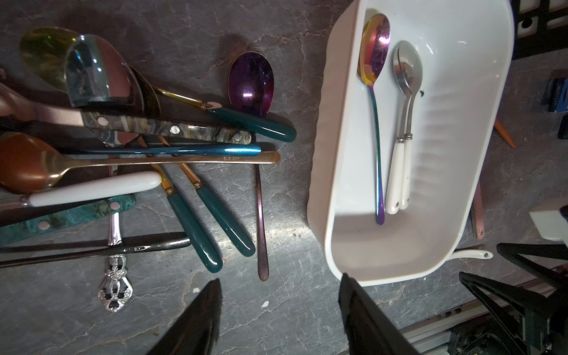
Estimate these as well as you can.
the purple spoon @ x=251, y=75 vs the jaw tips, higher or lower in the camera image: Higher.
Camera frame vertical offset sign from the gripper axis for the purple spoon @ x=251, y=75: Up.
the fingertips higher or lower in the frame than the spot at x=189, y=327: Higher.
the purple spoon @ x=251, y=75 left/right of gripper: Left.
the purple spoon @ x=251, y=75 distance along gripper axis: 0.11 m.
